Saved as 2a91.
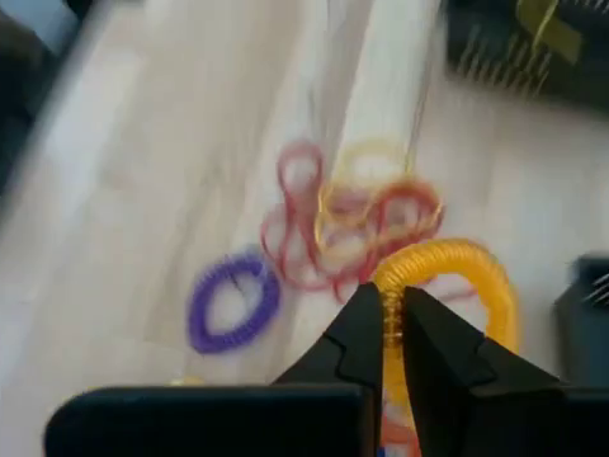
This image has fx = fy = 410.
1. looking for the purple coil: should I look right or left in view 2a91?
left
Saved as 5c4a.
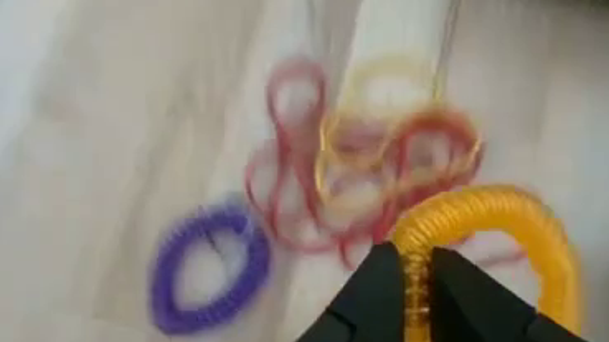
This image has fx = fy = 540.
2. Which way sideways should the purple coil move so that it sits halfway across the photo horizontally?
right
